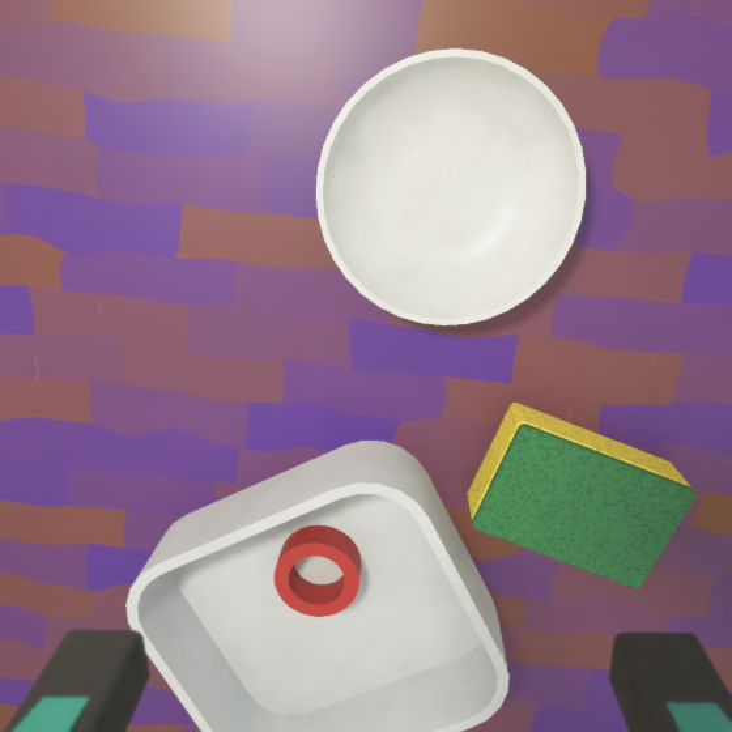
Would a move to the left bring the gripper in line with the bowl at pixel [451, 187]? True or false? false
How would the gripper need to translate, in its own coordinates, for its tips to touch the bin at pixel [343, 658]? left 2.6 cm / down 24.5 cm / forward 26.0 cm
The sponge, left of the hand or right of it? right
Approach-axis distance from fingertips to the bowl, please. ~26.9 cm
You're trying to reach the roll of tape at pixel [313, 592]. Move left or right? left
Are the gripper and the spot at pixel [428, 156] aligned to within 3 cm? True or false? false
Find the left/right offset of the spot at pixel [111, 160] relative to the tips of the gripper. left 14.0 cm
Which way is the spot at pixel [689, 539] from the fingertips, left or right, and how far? right 17.3 cm
